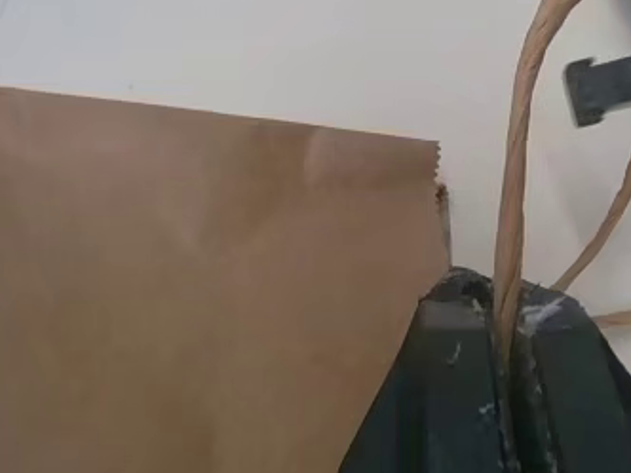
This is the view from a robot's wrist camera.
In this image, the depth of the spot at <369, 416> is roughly 69 millimetres.
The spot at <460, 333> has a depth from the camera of 75 millimetres.
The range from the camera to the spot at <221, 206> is 141 millimetres.
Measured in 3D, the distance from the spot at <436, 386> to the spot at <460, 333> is 8 millimetres.
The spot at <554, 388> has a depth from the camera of 65 millimetres.
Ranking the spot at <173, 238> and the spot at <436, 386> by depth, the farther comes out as the spot at <173, 238>.
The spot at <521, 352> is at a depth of 72 millimetres.
